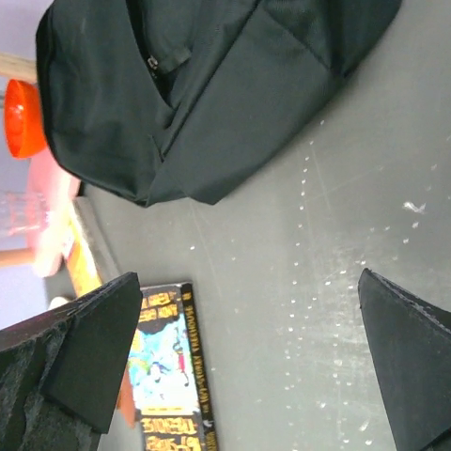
Operator: Estimate how much forward motion is left before the fingertips draw even with the point at (163, 375). Use mm. No need to be exact. Just the number.
Robot: 56
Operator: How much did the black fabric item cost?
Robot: Can't tell from the photo.
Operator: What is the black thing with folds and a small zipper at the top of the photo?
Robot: It is a piece of black fabric, possibly a garment or a bag.
Operator: I need to line up with the point at (163, 375). How far sideways? Use mm. No need to be exact. Just the number. Count right as positive.
Robot: -104
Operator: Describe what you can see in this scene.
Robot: Two dark gripper fingers reach in over a grey, scuffed surface marked with small pale specks. A piece of black fabric lies across the top, and a case or book with a colourful illustrated cover sits near the left finger. Further left are an orange item, something pink and a clear container.
